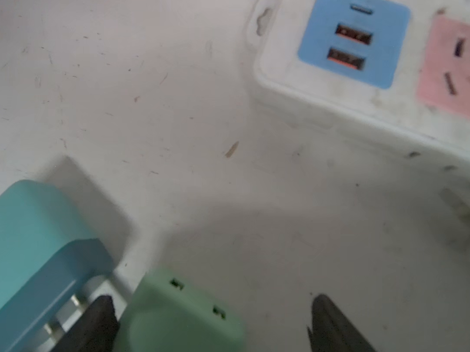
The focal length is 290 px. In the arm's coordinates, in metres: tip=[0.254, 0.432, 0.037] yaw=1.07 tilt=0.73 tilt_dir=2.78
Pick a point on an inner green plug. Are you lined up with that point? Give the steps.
Inner green plug: pixel (181, 328)
Going straight down, the gripper lands at: (211, 308)
Error right in the image ≈ -0.010 m
Error up in the image ≈ -0.005 m
Image right, in the arm's axes = (cos(yaw), sin(yaw)) = (cos(1.07), sin(1.07)) = (0.480, 0.877)
Image up, in the arm's axes = (-sin(yaw), cos(yaw)) = (-0.877, 0.480)
Move = error right · image right + error up · image up = -0.010 · (0.480, 0.877) + (-0.005) · (-0.877, 0.480) = (0.000, -0.011) m
Goal = tip + move = (0.254, 0.432) + (0.000, -0.011) = (0.254, 0.421) m
Distance to move = √(0.000² + (-0.011)²) = 0.011 m
Lined up (within 0.02 m)? 0.011 < 0.02, so yes
